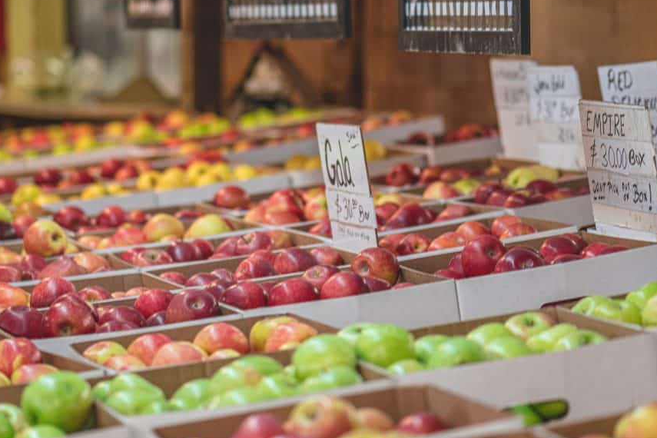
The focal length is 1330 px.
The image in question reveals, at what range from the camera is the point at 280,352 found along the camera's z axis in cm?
249

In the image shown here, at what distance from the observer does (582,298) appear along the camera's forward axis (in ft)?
9.89

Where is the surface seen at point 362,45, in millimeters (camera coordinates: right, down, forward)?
(195, -1001, 7704)

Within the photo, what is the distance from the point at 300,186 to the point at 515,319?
277 cm

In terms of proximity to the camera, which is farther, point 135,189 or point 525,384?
point 135,189

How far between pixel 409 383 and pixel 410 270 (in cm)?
110

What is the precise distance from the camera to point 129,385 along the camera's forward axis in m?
2.30

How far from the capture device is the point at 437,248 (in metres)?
3.61

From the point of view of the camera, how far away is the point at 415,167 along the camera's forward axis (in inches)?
208

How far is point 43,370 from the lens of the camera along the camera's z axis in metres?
2.53

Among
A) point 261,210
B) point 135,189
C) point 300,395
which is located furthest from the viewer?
point 135,189

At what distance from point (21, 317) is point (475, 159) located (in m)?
2.85

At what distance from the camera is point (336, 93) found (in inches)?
311

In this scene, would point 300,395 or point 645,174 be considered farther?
point 645,174

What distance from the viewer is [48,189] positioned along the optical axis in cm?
542

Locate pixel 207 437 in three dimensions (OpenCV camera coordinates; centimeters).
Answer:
(-19, 34, 204)

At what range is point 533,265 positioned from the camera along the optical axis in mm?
3208

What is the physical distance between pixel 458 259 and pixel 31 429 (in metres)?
1.49

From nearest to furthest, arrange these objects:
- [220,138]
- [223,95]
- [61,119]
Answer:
1. [220,138]
2. [223,95]
3. [61,119]

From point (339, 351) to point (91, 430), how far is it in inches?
17.4

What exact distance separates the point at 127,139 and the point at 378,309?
4486 mm

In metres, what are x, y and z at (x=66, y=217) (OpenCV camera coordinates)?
(-0.90, -0.01, 4.54)
